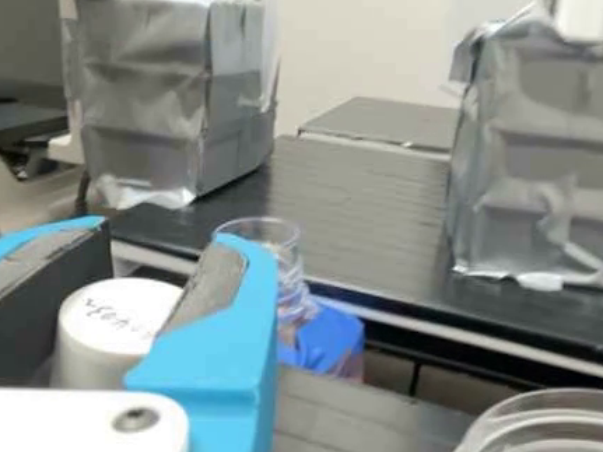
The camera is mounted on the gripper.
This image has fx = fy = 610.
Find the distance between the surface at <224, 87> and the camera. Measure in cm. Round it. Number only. 36
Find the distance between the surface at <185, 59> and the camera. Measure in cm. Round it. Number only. 34
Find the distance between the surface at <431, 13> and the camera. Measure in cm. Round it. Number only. 102
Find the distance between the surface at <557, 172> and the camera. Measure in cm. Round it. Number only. 27
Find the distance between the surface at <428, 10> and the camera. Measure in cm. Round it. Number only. 102
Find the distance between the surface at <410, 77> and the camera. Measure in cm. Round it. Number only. 106
